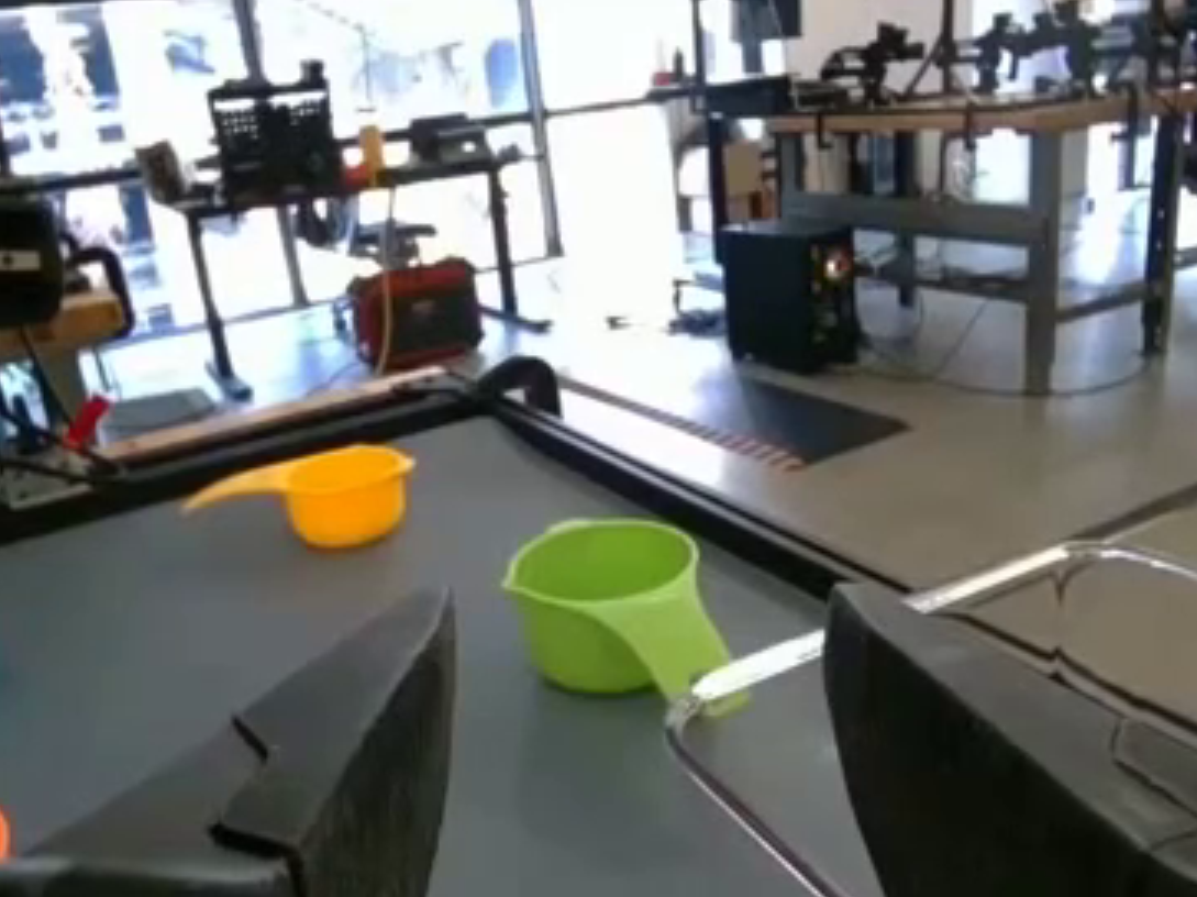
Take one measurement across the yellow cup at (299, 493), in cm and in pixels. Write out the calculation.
Actual size ≈ 5.2 cm
Opposite edges: (293, 463), (311, 547)
Size in pixels = √((311 - 293)² + (547 - 463)²) = 86 px
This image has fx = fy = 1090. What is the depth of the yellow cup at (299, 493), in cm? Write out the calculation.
Depth = focal length · actual size / size in pixels = 1090 · 5.2 / 86 = 65.9 cm
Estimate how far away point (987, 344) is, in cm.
405.3
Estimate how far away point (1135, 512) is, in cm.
265.8
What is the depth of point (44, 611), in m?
0.565
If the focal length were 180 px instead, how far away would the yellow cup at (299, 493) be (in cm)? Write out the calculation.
Depth = focal length · actual size / size in pixels = 180 · 5.2 / 86 = 10.9 cm
